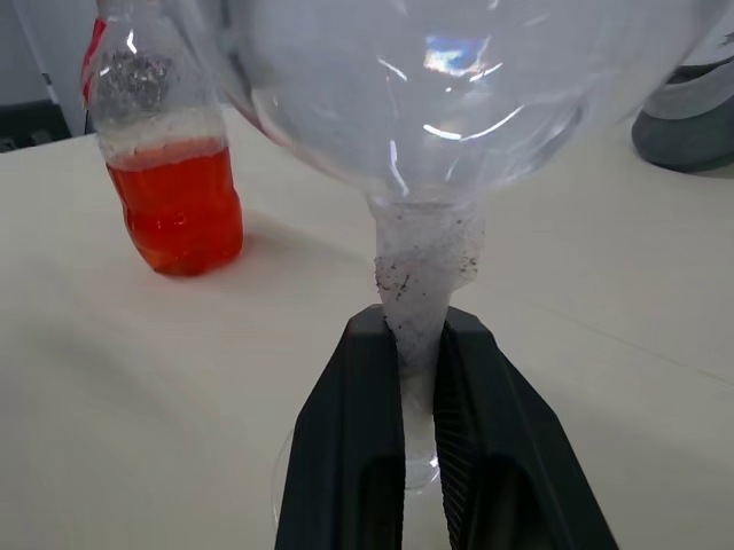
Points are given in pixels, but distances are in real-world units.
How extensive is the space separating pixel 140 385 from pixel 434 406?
0.514 feet

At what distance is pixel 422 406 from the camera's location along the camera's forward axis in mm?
84

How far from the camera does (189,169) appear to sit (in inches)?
9.43

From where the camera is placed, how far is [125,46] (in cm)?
21.0

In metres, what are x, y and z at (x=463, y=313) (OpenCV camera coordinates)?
(0.019, 0.007, 0.084)

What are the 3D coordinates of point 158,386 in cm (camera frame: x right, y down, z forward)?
(-8.7, 4.8, 19.2)

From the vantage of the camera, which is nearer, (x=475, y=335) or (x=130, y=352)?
(x=475, y=335)

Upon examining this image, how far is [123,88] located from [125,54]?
1.6 cm

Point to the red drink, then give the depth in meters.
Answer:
[176, 218], 0.247 meters

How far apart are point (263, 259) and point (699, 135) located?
32.3 cm

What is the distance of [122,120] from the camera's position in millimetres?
220

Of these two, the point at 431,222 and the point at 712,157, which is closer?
the point at 431,222

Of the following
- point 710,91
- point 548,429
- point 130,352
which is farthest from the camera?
point 710,91

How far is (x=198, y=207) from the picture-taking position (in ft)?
0.822

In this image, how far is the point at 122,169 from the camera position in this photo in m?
0.231

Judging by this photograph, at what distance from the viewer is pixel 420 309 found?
0.074m

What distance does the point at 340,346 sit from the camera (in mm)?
76

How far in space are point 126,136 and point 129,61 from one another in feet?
0.116
